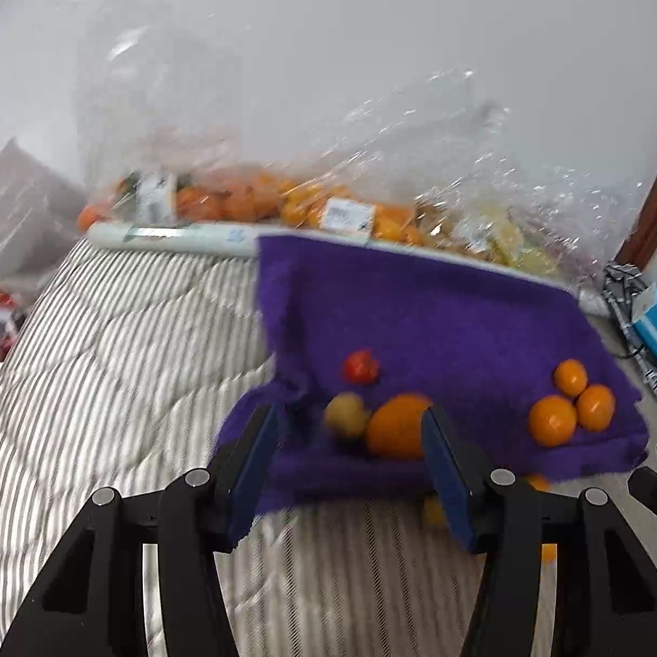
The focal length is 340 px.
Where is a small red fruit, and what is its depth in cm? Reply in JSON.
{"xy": [359, 366], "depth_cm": 22.2}
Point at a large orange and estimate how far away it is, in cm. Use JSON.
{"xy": [552, 415], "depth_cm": 21.3}
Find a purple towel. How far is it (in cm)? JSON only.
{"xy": [474, 339], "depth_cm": 29.3}
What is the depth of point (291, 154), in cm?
34.0
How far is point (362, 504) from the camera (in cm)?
17.9
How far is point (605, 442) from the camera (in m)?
0.195
